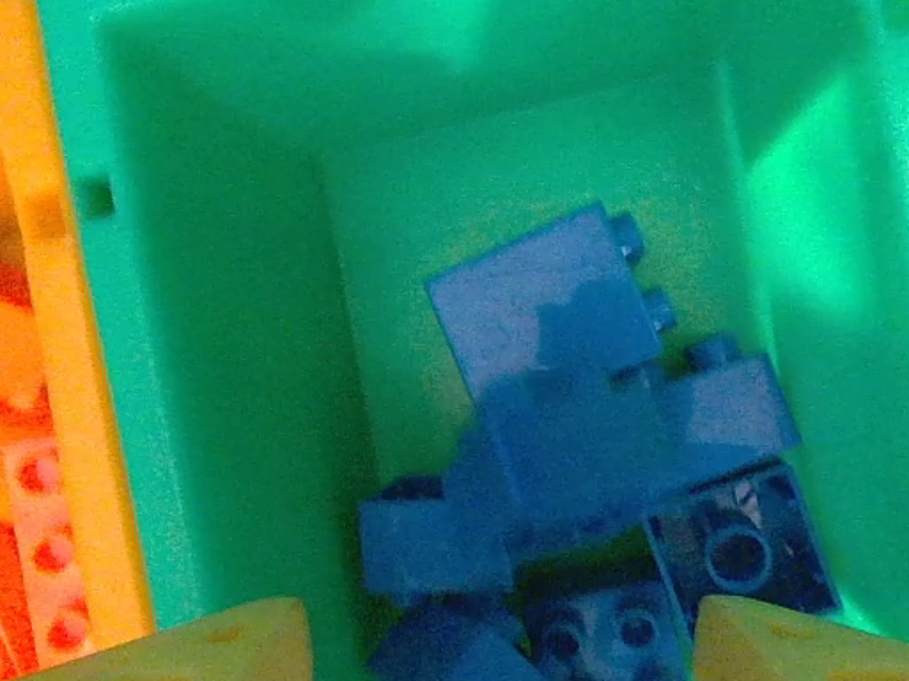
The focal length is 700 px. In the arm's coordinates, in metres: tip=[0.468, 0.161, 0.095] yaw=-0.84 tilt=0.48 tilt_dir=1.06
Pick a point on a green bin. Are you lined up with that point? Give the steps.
Green bin: pixel (206, 297)
Going straight down, the gripper lands at: (538, 547)
Offset right in the image ~ -0.050 m
Offset up in the image ~ 0.048 m
Image right, in the arm's axes = (cos(yaw), sin(yaw)) = (cos(-0.84), sin(-0.84)) = (0.667, -0.745)
Image up, in the arm's axes = (-sin(yaw), cos(yaw)) = (0.745, 0.667)
Move = offset right * image right + offset up * image up = -0.050 * (0.667, -0.745) + 0.048 * (0.745, 0.667) = (0.002, 0.069) m
New position = tip + move = (0.468, 0.161) + (0.002, 0.069) = (0.470, 0.230) m
Distance to move = sqrt(0.002**2 + 0.069**2) = 0.069 m
Lined up (within 0.02 m)? 0.069 >= 0.02, so no
